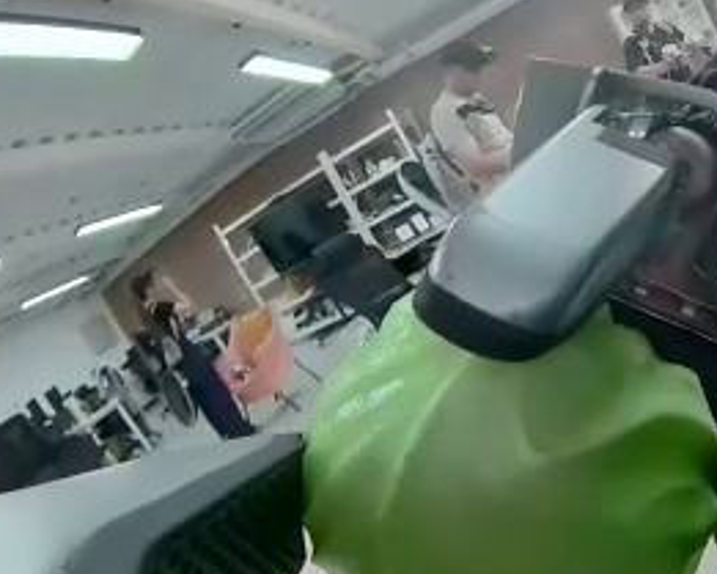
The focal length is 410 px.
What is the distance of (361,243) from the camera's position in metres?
2.621

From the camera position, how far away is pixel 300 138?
520.9 cm

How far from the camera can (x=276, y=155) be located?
5.407m

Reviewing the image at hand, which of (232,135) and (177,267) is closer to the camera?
(232,135)

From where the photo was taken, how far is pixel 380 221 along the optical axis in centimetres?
476.1

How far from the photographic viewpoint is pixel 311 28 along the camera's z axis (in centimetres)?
325.1

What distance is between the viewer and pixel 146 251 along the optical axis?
265.08 inches

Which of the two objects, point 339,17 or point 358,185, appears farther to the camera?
point 358,185

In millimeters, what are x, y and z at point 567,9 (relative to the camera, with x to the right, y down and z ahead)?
(2104, -3045, 3450)

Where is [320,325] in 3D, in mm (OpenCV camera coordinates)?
(-517, 516, 5787)

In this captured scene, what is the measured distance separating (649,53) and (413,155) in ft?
8.821

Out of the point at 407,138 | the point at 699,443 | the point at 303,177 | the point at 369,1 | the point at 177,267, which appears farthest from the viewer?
the point at 177,267

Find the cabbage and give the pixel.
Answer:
(509, 471)

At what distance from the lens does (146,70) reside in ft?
9.789

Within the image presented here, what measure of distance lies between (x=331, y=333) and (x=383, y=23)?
379.3 centimetres

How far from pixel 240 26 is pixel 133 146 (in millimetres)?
1834

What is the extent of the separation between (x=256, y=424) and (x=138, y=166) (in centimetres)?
302.9

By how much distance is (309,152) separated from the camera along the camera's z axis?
5200 mm
